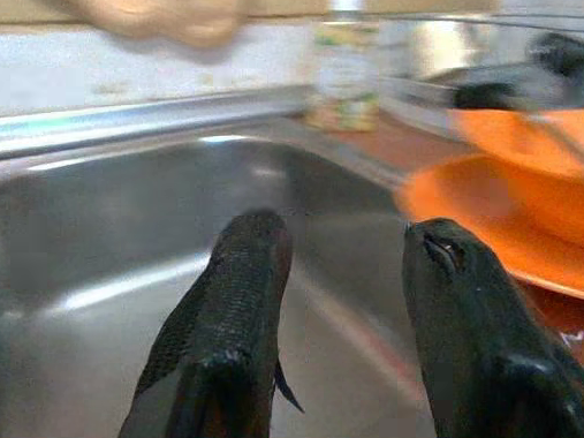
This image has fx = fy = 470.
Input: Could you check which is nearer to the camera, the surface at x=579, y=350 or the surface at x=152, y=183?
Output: surface at x=579, y=350
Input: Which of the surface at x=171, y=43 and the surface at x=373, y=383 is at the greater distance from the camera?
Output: surface at x=171, y=43
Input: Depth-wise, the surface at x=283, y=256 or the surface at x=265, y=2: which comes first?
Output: surface at x=283, y=256
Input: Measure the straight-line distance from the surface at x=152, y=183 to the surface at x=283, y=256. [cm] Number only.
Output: 40.3
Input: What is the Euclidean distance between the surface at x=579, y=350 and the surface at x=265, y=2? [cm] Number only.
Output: 49.2
